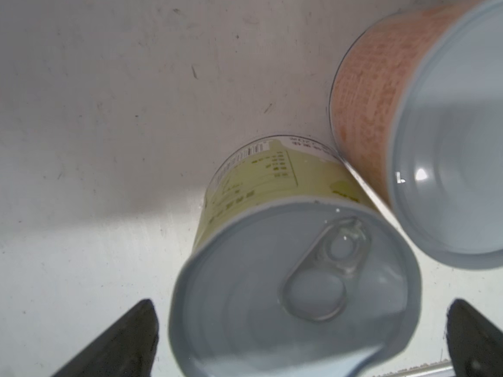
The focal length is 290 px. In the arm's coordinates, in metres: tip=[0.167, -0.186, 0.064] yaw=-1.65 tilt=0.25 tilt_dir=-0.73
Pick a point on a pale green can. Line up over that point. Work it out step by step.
Pale green can: pixel (265, 181)
Going straight down, the gripper lands at: (291, 316)
Error right in the picture: about -0.006 m
Error up in the picture: about 0.043 m
Picture right, in the arm's axes = (cos(yaw), sin(yaw)) = (cos(-1.65), sin(-1.65)) = (-0.079, -0.997)
Picture up, in the arm's axes = (-sin(yaw), cos(yaw)) = (0.997, -0.079)
Move = error right * picture right + error up * picture up = -0.006 * (-0.079, -0.997) + 0.043 * (0.997, -0.079) = (0.043, 0.003) m
Goal = tip + move = (0.167, -0.186) + (0.043, 0.003) = (0.210, -0.183) m
Distance to move = sqrt(0.043^2 + 0.003^2) = 0.043 m
Lined up before moving (within 0.02 m)? 0.043 >= 0.02, so no
